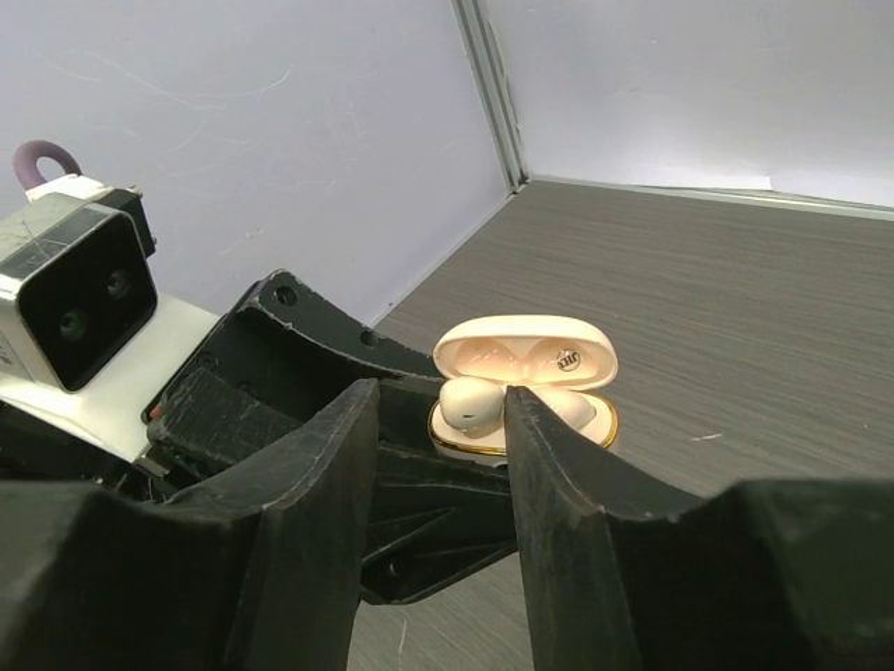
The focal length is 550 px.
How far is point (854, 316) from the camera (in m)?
0.486
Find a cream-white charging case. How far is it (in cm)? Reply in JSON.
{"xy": [538, 352], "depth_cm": 15.4}
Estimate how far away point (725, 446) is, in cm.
44.1
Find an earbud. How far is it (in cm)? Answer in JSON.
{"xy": [470, 399], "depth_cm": 15.5}
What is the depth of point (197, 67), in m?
0.559
